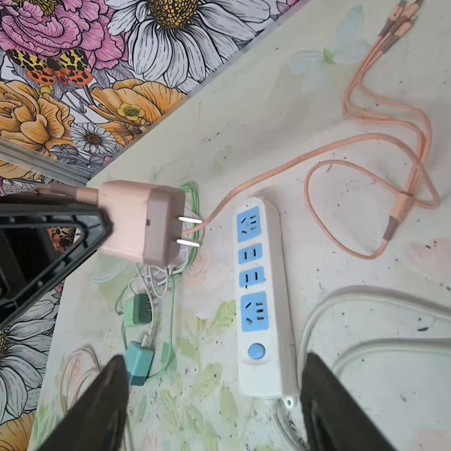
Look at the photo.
(1) Gripper's leading side when heading for the power strip, camera view: right or left?
Solution: right
(2) Would cropping away the left half of the photo leave the pink plug in it?
Solution: no
(3) If the camera fired its flash, would the power strip catch more of that light than the pink plug?
Solution: no
(4) A hand sweeping in sideways from the left side of the frame would come level with which one first, the power strip or the pink plug?
Solution: the pink plug
(5) To stretch a string straight from the camera to one object, which needs the longer string, the power strip or the pink plug?
Solution: the power strip
